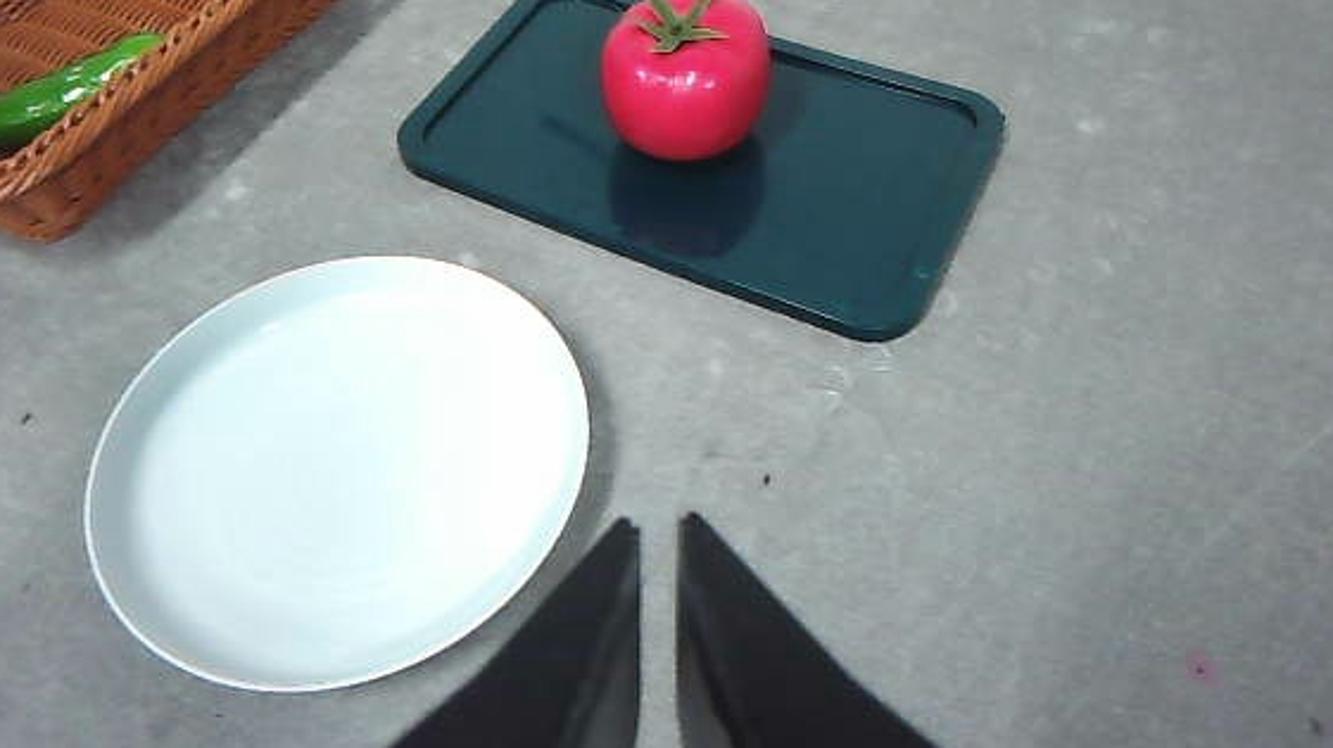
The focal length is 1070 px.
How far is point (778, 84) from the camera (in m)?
0.547
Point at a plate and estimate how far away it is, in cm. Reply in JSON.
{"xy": [336, 471], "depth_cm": 41.2}
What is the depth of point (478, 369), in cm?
43.7
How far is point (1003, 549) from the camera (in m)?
0.391
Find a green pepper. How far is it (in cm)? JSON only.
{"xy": [8, 119], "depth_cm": 48.3}
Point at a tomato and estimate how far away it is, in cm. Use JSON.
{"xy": [685, 55], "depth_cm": 46.7}
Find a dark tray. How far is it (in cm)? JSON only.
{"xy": [828, 222], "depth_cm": 48.6}
